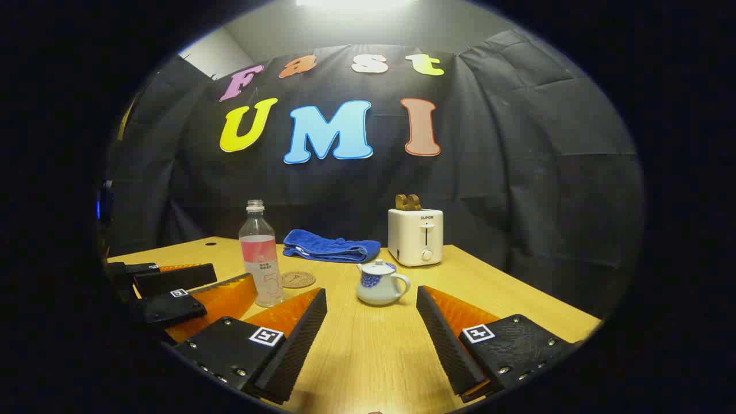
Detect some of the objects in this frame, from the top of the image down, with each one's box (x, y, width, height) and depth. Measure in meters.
- yellow letter U: [220, 98, 58, 54]; 0.607 m
- blue letter M: [283, 101, 90, 63]; 0.653 m
- clear plastic bottle: [239, 200, 46, 107]; 0.235 m
- white toaster: [388, 209, 55, 57]; 0.455 m
- blue towel: [283, 229, 98, 34]; 0.595 m
- white blue teapot: [356, 259, 55, 46]; 0.284 m
- round wooden coaster: [282, 271, 34, 18]; 0.369 m

